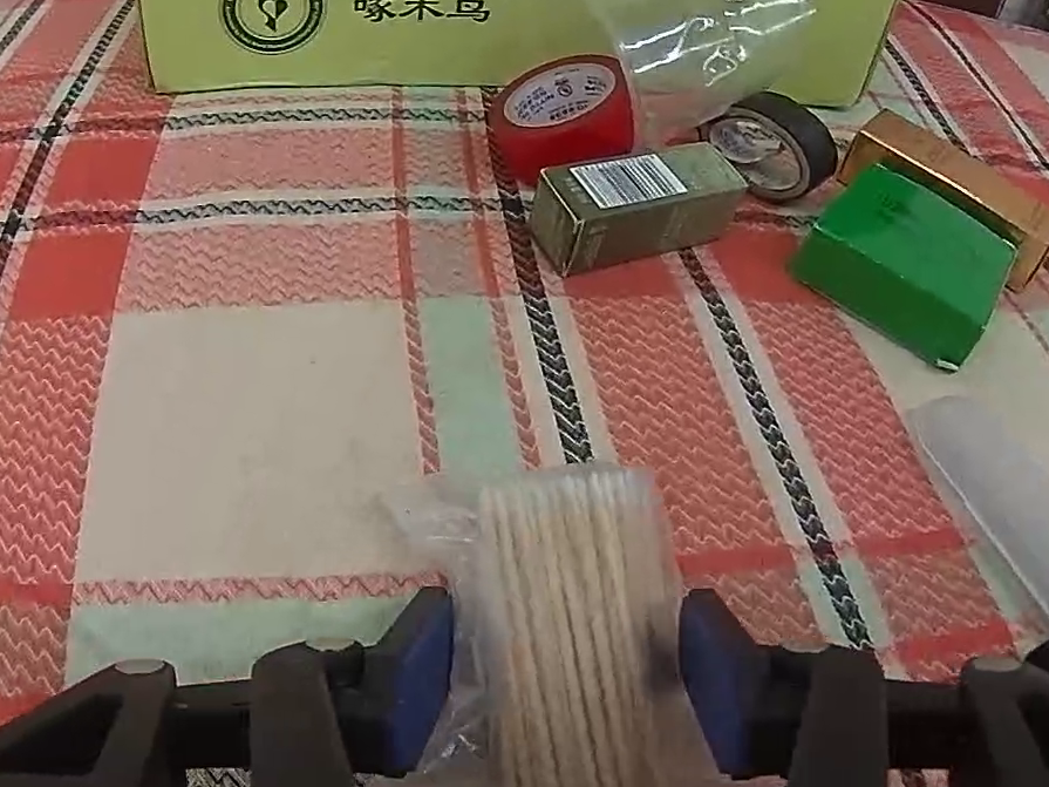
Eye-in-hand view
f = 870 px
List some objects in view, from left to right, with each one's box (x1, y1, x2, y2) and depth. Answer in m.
red tape roll: [488, 55, 635, 186], 0.247 m
green small box: [530, 143, 747, 276], 0.222 m
green small box: [790, 165, 1016, 371], 0.243 m

